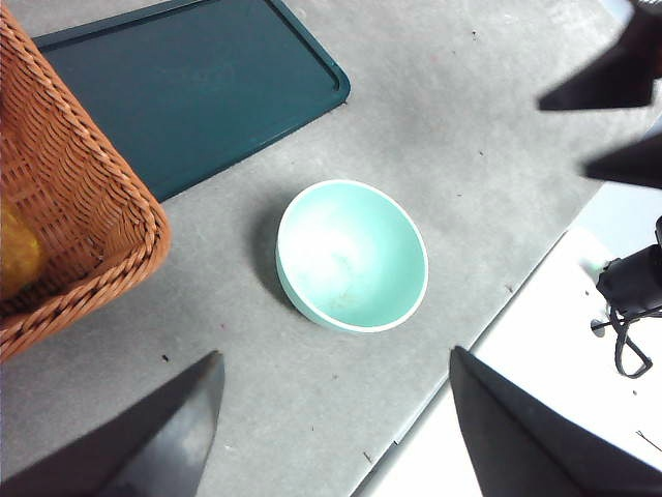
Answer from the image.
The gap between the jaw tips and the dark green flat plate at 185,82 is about fourteen inches.
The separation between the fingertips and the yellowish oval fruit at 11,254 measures nine inches.
